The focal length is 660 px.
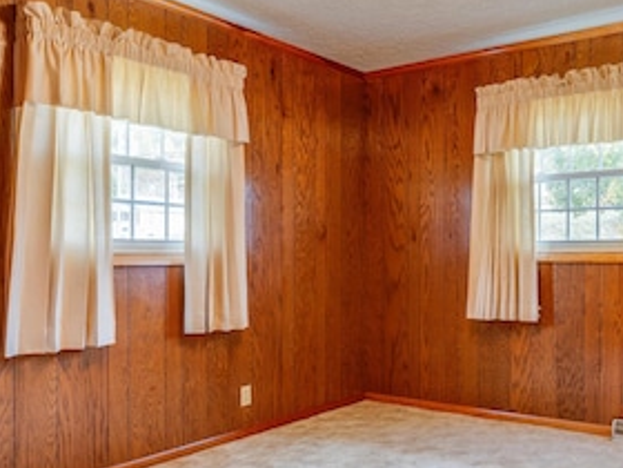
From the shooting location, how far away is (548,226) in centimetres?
389

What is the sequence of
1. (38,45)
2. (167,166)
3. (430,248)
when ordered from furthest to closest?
(430,248) > (167,166) > (38,45)

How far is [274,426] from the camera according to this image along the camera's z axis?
13.7ft

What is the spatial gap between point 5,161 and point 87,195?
13.1 inches

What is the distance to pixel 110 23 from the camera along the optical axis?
3.46m

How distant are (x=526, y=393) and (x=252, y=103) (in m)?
2.45

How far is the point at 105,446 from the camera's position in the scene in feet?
11.2

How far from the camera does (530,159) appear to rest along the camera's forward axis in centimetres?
388

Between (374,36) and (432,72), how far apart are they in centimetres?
60

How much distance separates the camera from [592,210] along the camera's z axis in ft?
12.1

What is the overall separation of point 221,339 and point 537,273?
75.2 inches

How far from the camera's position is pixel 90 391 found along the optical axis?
338 cm

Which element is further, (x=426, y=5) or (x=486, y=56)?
(x=486, y=56)

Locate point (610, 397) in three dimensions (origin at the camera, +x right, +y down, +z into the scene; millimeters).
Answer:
(1730, 950, 3531)

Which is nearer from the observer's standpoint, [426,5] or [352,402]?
[426,5]

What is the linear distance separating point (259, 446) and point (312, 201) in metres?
1.62

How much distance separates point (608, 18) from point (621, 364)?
1.99 metres

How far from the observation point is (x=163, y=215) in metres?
3.74

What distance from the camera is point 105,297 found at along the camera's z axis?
3.30 meters

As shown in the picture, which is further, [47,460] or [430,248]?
[430,248]

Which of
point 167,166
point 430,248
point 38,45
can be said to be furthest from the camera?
point 430,248

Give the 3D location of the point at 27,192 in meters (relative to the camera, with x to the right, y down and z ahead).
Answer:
(-1.14, -0.17, 3.09)

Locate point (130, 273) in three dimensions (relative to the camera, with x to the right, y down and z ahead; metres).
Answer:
(-0.87, 0.20, 3.58)
